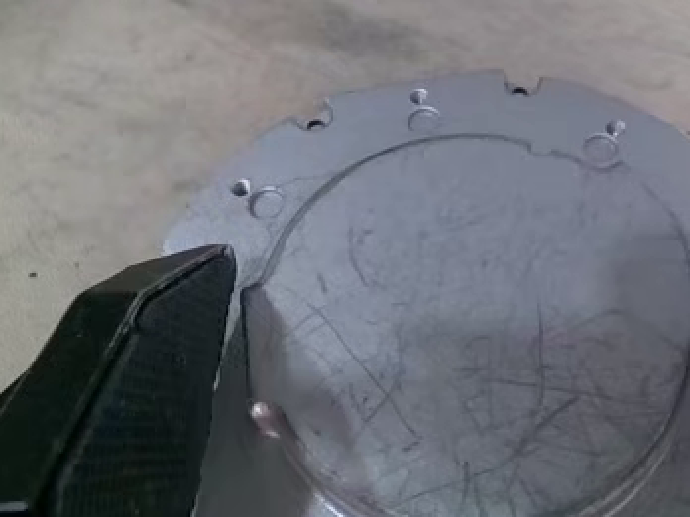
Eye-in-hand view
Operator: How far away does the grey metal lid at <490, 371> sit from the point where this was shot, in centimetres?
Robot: 9.9 cm
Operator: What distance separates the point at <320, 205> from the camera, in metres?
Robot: 0.115 m
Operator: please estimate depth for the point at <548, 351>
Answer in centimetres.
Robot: 9.9 cm
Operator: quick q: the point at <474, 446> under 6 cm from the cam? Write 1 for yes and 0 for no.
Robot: 0
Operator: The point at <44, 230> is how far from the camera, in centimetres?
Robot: 15.3 cm
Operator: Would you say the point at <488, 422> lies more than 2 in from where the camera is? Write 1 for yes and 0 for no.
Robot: 1
